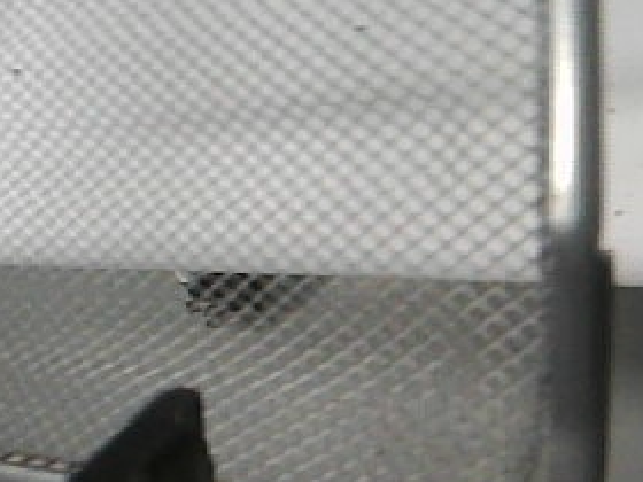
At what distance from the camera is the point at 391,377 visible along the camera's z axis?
8.55 inches

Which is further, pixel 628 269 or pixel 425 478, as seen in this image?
pixel 628 269

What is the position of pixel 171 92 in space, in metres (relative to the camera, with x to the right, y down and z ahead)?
(-0.044, -0.044, 0.338)

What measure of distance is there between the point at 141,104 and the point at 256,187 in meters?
0.057

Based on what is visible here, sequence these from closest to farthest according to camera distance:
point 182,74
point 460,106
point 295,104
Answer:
1. point 460,106
2. point 295,104
3. point 182,74

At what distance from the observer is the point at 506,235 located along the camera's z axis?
0.853 ft

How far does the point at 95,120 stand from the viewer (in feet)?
1.185

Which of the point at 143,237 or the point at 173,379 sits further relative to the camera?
the point at 143,237

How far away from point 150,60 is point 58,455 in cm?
14.9

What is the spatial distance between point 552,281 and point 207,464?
0.127 ft

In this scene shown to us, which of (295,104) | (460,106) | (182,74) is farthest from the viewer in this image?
(182,74)

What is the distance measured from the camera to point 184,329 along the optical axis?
0.945ft

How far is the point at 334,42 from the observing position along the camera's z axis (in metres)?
0.297

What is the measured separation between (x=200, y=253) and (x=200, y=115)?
39 mm

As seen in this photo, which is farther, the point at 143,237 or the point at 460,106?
the point at 143,237

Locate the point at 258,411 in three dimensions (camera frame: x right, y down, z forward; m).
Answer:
(-0.011, 0.032, 0.218)

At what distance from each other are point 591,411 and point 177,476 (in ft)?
0.156

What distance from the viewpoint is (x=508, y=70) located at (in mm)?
262

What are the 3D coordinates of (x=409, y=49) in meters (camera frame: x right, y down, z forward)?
(0.022, -0.048, 0.281)

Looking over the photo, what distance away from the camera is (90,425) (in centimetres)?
24.1

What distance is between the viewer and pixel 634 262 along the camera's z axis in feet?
0.787

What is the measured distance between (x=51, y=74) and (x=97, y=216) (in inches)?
2.17

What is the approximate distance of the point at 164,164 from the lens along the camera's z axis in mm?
337
